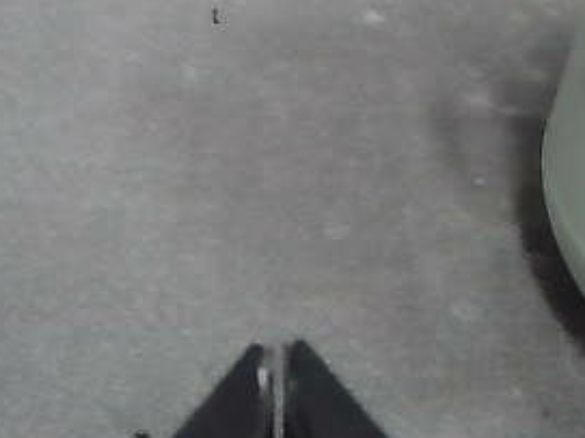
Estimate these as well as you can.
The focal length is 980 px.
The z-distance from the camera to pixel (59, 307) is 301 mm.
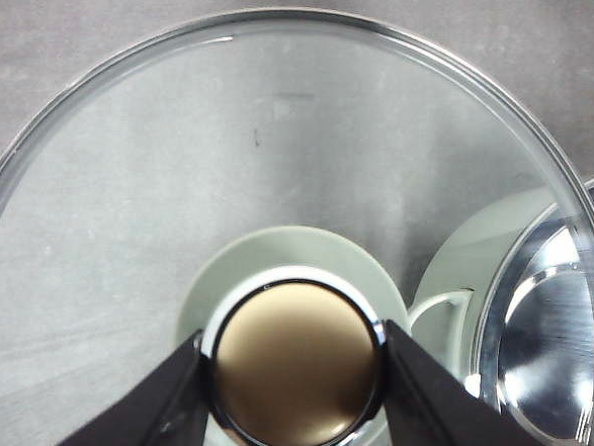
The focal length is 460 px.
The z-distance from the camera to pixel (350, 254) is 136 mm.
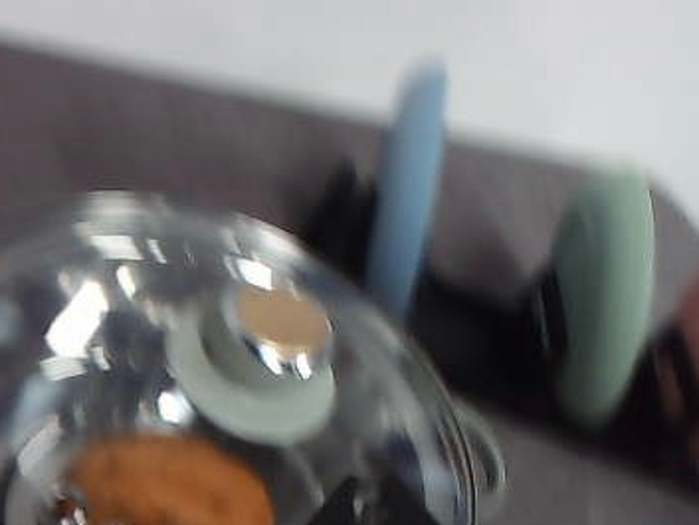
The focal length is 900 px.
The z-distance from the camera to pixel (111, 218) is 421 mm.
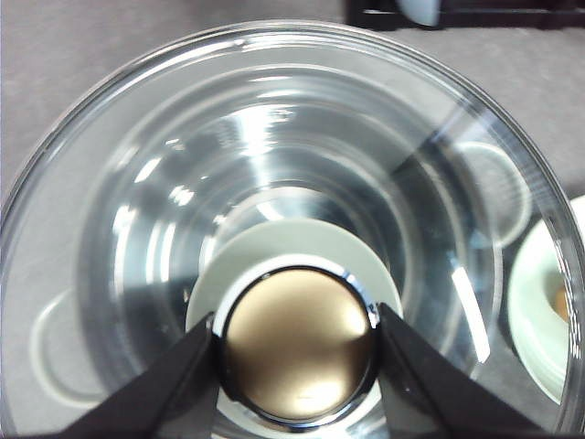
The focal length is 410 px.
The z-distance from the camera to pixel (54, 107) is 380 mm.
